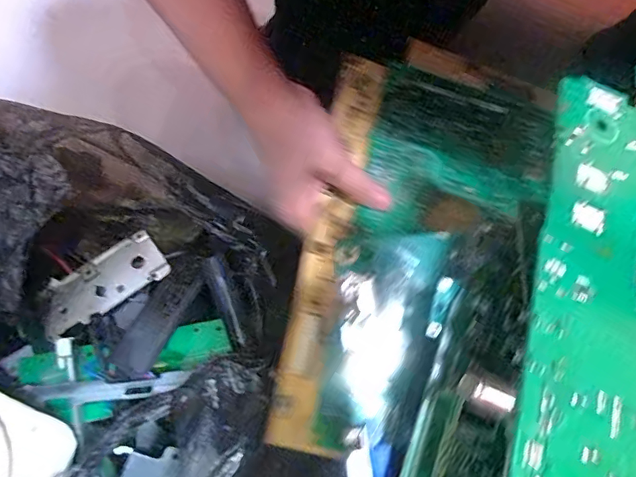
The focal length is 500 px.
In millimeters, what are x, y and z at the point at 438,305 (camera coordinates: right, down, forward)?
(40, 22, 174)

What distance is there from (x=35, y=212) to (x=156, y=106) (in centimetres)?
18.8

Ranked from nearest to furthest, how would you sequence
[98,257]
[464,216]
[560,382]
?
[560,382]
[464,216]
[98,257]

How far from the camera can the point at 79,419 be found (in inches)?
14.27

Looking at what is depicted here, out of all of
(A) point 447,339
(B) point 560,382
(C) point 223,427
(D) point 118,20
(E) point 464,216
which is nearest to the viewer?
(B) point 560,382

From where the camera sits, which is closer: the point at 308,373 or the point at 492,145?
the point at 308,373

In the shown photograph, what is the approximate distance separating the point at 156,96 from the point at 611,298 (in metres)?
0.457

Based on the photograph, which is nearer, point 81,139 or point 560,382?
point 560,382

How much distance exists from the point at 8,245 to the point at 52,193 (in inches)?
1.98

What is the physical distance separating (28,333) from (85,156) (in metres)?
0.158

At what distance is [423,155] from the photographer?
1.167ft

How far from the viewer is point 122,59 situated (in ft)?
1.654

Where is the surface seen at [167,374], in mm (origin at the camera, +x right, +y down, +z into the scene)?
(-106, 96, 346)

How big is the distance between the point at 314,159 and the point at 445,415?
187mm

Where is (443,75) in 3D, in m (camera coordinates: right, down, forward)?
(0.094, -0.123, 0.395)

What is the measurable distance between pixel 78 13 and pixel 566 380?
55.3cm

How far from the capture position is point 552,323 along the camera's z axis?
0.465ft

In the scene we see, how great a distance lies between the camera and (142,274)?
42.1 centimetres

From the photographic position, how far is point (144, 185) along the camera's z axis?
14.59 inches

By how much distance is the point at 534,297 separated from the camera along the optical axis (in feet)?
0.469

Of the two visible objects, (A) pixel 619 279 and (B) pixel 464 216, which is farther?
(B) pixel 464 216

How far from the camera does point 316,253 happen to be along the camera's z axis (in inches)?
12.39

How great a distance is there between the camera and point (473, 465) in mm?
162
